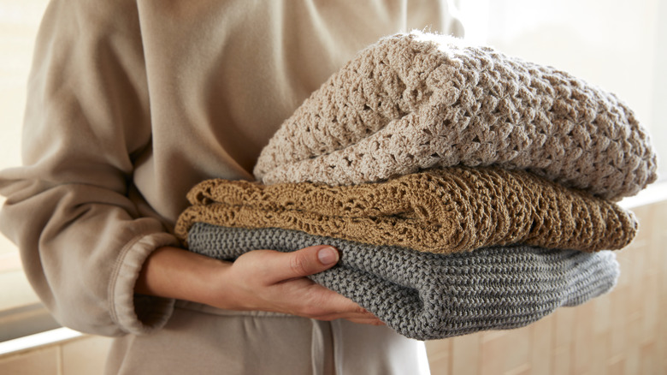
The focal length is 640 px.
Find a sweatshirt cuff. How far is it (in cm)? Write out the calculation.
Position in the image: (126, 282)
Edges: (134, 334), (144, 235)
Apparent size = sqrt((144 - 134)^2 + (334 - 235)^2) = 100 px
True size ≈ 10.1 cm
Distance = focal length * true size / apparent size = 640 * 10.1 / 100 = 64.6 cm
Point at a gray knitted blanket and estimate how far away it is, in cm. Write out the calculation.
Position in the image: (434, 281)
Edges: (191, 250), (605, 291)
Apparent size = sqrt((605 - 191)^2 + (291 - 250)^2) = 416 px
True size ≈ 34.6 cm
Distance = focal length * true size / apparent size = 640 * 34.6 / 416 = 53.2 cm
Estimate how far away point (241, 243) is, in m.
0.619
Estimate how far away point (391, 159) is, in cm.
48.6
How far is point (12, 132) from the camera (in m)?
0.832
